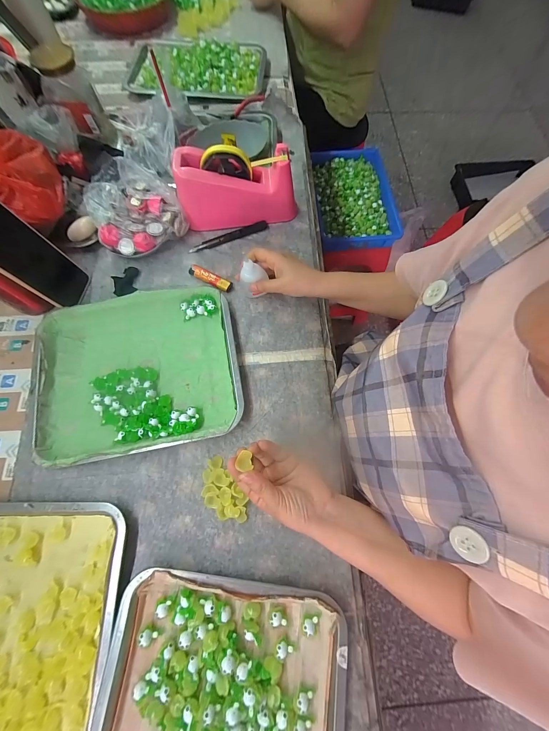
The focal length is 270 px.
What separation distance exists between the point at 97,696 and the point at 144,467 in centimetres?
23.2

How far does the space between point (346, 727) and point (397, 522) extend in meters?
0.246

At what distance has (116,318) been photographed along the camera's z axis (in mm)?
440

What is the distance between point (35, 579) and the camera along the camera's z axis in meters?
0.338

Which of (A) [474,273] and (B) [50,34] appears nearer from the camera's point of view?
(A) [474,273]

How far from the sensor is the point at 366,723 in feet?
0.979

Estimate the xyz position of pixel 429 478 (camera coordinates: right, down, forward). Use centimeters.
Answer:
(13.1, 9.5, 23.0)

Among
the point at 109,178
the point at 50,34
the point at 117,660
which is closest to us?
the point at 117,660

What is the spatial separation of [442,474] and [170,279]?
470 mm

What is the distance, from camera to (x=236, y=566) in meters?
0.348

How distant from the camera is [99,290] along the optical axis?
18.47 inches

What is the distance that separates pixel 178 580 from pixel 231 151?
58.7 centimetres

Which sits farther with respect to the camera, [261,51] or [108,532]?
[261,51]

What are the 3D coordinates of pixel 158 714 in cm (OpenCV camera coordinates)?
(-12.5, 37.6, 29.3)

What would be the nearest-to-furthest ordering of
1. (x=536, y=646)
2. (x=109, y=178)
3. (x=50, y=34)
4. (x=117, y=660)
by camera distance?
1. (x=536, y=646)
2. (x=117, y=660)
3. (x=109, y=178)
4. (x=50, y=34)

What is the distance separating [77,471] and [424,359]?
1.486 feet

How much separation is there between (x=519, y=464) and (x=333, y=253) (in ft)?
2.608

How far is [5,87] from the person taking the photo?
0.448 m

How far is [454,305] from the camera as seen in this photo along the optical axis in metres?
0.228

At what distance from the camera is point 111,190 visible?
0.463 metres

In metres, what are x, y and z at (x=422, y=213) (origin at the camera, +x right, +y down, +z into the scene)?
(0.512, -0.528, 0.943)

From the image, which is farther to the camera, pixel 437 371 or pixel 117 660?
pixel 117 660

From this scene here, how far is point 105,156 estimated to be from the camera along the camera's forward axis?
51.7cm
